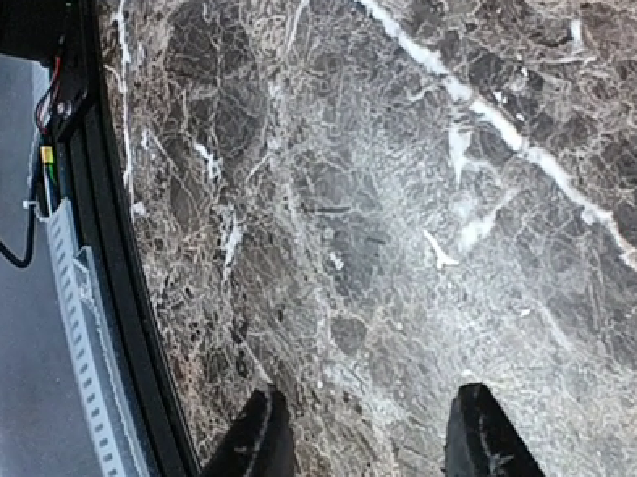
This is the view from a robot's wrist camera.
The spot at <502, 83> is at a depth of 17.1 cm.
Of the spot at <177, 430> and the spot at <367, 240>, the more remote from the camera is the spot at <177, 430>.
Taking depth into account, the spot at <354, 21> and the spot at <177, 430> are 23.1 cm apart.
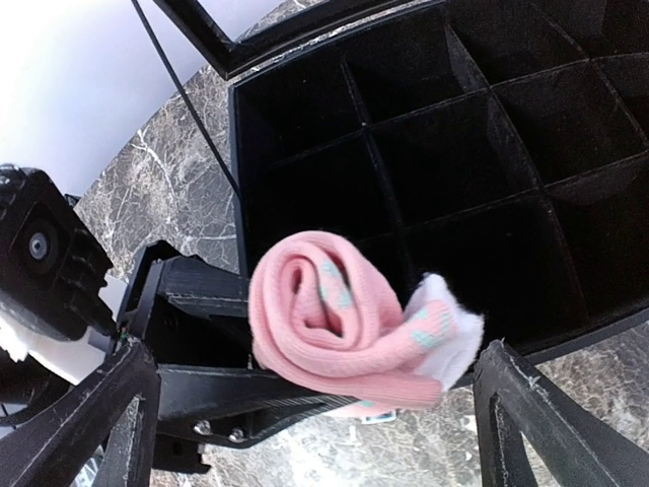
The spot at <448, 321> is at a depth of 9.9 cm.
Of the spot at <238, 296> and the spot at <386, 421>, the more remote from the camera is the spot at <386, 421>.
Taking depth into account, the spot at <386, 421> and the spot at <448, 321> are 14.7 cm apart.
